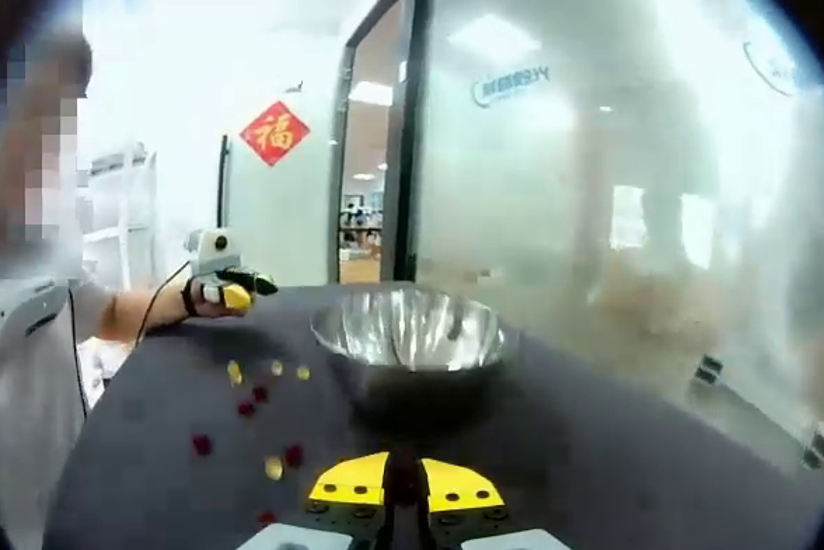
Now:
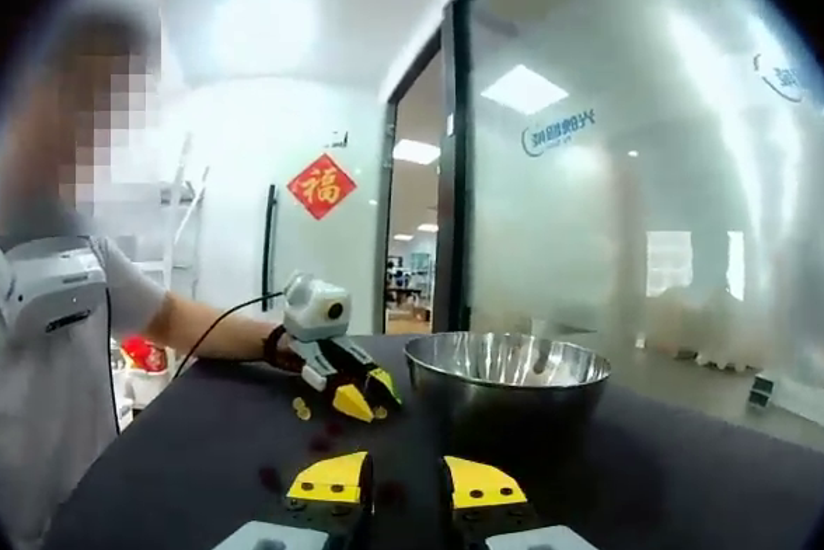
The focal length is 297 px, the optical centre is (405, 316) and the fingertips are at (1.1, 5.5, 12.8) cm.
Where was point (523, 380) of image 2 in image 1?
[434, 348]
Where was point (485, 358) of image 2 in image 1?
[399, 321]
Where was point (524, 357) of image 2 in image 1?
[437, 321]
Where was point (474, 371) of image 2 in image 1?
[388, 334]
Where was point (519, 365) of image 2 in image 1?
[430, 331]
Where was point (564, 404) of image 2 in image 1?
[464, 380]
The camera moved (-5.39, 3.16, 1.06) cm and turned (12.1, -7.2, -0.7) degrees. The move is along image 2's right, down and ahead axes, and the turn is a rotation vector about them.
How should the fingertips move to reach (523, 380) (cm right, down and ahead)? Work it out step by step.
In image 1: (434, 348)
Lens distortion: too large to triangulate
Depth ≈ 30.1 cm
Right of the camera ≈ 12.8 cm
Down from the camera ≈ 7.0 cm
From the fingertips = (right, down, depth) − fingertips = (12.8, 7.0, 30.1) − (1.1, 5.5, 12.8) = (11.7, 1.5, 17.3) cm
If I closed now, would that point be between the fingertips? no
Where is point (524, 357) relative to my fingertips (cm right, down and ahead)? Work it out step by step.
In image 1: (437, 321)
Lens distortion: too large to triangulate
Depth ≈ 31.5 cm
Right of the camera ≈ 13.5 cm
Down from the camera ≈ 4.6 cm
From the fingertips = (right, down, depth) − fingertips = (13.5, 4.6, 31.5) − (1.1, 5.5, 12.8) = (12.4, -0.9, 18.7) cm
If I closed now, would that point be between the fingertips? no
